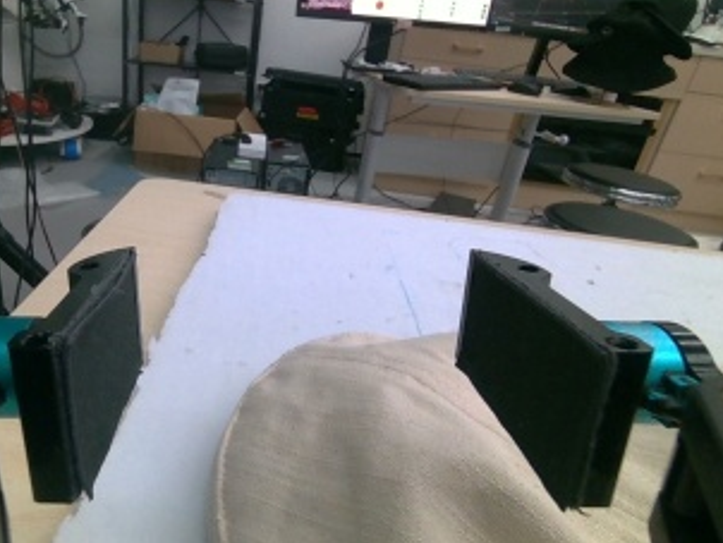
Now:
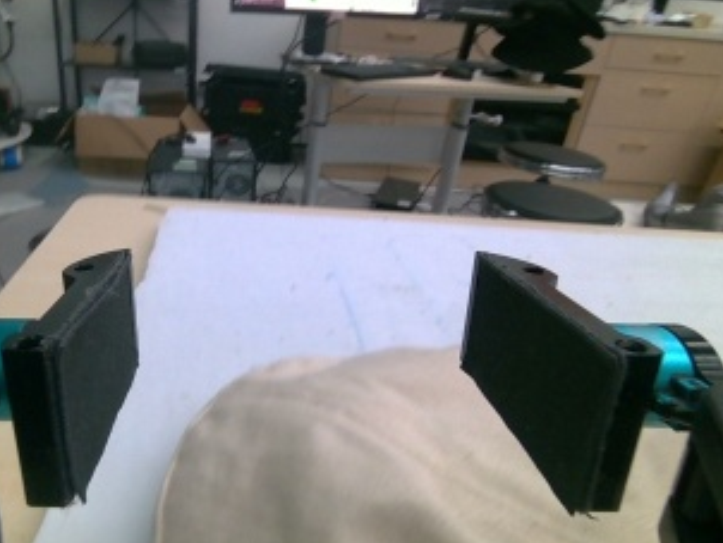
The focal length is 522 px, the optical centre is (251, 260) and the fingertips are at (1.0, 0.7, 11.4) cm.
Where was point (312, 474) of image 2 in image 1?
[383, 431]
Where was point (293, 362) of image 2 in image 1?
[355, 336]
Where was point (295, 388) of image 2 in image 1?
[361, 354]
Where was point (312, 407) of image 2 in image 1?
[380, 371]
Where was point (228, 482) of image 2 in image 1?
[293, 433]
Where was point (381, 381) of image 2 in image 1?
[449, 355]
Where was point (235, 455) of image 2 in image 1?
[301, 410]
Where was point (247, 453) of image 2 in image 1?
[314, 408]
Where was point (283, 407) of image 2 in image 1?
[350, 369]
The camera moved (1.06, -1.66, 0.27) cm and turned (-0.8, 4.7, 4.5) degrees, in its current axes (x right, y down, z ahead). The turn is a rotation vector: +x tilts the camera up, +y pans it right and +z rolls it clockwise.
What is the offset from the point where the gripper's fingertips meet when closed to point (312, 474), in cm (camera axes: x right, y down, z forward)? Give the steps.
Match in image 1: (383, 431)
Lens distortion: small
With the camera's turn undone = (383, 431) rotated by (0.8, -4.7, -4.5) degrees = (350, 411)
Parallax in y = 411 − 474 = -63 px
Pixels from centre = 411 − 260 = 151 px
Depth = (focal length × move down − pixels from centre × move ahead) / parallax = (522 × (-1.66) − 151 × 0.27) / (-63) = (-866.52 − 40.77) / (-63) = -907.29 / (-63) = 14.4 cm
Right of the camera = (x − centre x) × depth / focal length = (312 − 251) × 14.4 / 522 = 1.7 cm
Down from the camera = (y − centre y) × depth / focal length = (474 − 260) × 14.4 / 522 = 5.9 cm
From the fingertips = (right, down, depth) − fingertips = (1.7, 5.9, 14.4) − (1.0, 0.7, 11.4) = (0.7, 5.2, 3.0) cm
If I closed now, would that point be between the fingertips? no
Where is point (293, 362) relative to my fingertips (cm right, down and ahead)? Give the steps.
Match in image 1: (355, 336)
Lens distortion: small
With the camera's turn undone = (355, 336) rotated by (0.8, -4.7, -4.5) degrees = (316, 321)
Parallax in y = 321 − 362 = -41 px
Pixels from centre = 321 − 260 = 61 px
Depth = (focal length × move down − pixels from centre × move ahead) / parallax = (522 × (-1.66) − 61 × 0.27) / (-41) = (-866.52 − 16.47) / (-41) = -882.99 / (-41) = 21.5 cm
Right of the camera = (x − centre x) × depth / focal length = (293 − 251) × 21.5 / 522 = 1.7 cm
Down from the camera = (y − centre y) × depth / focal length = (362 − 260) × 21.5 / 522 = 4.2 cm
From the fingertips = (right, down, depth) − fingertips = (1.7, 4.2, 21.5) − (1.0, 0.7, 11.4) = (0.7, 3.5, 10.1) cm
If I closed now, would that point be between the fingertips? no
